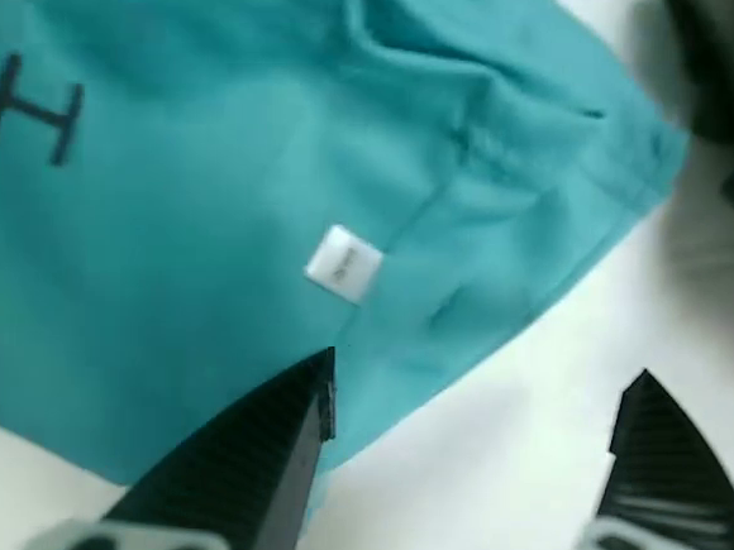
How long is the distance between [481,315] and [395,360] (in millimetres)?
27

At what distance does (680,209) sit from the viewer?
0.461 ft

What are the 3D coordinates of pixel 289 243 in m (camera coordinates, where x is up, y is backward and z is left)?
(0.008, -0.149, 0.020)

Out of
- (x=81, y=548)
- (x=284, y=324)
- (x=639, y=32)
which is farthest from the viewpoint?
(x=284, y=324)

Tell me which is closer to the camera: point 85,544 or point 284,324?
point 85,544

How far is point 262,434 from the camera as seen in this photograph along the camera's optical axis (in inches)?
4.03

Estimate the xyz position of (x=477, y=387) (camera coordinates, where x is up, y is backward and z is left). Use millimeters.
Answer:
(-32, -163, -32)

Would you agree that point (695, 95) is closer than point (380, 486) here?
Yes

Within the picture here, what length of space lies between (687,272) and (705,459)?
0.220 ft

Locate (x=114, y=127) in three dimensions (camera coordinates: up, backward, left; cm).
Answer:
(3.6, -14.3, 6.2)

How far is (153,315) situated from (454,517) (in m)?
0.110

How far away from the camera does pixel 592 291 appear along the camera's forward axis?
0.150 m

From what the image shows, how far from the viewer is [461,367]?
0.527 feet

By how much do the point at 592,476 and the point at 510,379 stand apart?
40 mm

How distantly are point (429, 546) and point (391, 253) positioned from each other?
10.0cm

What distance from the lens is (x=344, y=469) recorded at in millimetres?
177

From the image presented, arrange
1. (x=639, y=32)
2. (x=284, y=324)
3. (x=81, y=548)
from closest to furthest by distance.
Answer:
(x=81, y=548) → (x=639, y=32) → (x=284, y=324)

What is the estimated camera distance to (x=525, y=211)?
144 millimetres

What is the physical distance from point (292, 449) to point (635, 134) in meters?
0.107

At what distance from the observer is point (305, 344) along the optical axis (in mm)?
156

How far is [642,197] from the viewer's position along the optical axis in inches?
5.54

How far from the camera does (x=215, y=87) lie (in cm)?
14.4

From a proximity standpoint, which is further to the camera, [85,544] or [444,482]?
[444,482]
